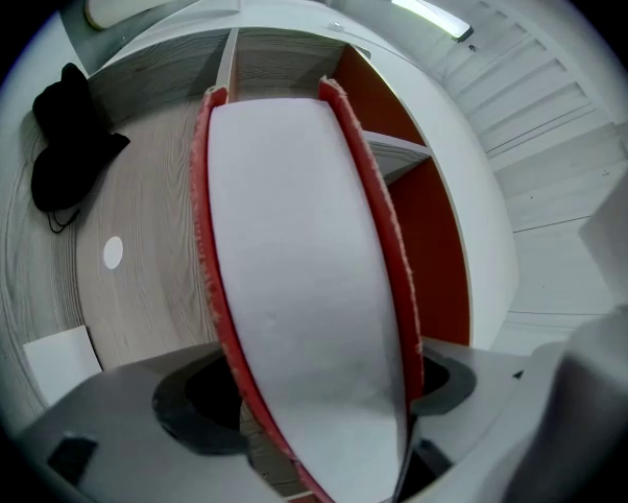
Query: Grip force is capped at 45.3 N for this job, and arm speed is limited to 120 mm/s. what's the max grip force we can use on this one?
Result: The grip force is capped at 45.3 N.
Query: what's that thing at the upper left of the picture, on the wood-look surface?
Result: a black, soft-looking item with a thin cord
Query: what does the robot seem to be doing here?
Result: It seems to be moving an item it has gripped near a compartmented shelf.
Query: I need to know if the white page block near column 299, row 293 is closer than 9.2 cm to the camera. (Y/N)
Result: Y
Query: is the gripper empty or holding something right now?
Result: holding something
